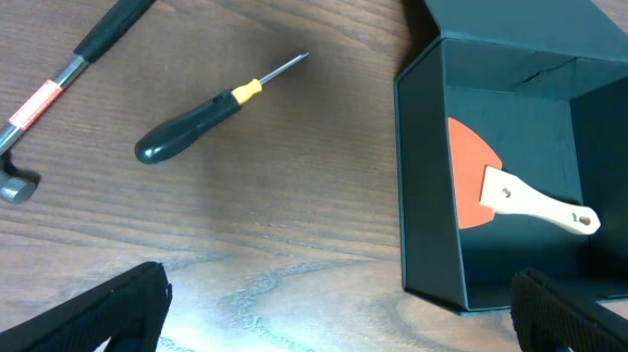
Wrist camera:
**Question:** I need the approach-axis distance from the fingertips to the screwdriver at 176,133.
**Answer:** 157 millimetres.

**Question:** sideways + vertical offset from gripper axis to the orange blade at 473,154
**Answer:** 116 millimetres to the right, 59 millimetres down.

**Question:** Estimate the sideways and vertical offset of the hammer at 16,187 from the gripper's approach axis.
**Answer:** 202 millimetres to the left, 38 millimetres down.

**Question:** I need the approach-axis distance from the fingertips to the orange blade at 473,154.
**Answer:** 210 millimetres.

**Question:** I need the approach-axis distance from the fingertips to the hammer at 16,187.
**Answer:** 117 millimetres.

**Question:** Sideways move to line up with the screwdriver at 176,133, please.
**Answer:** 114 millimetres to the left.

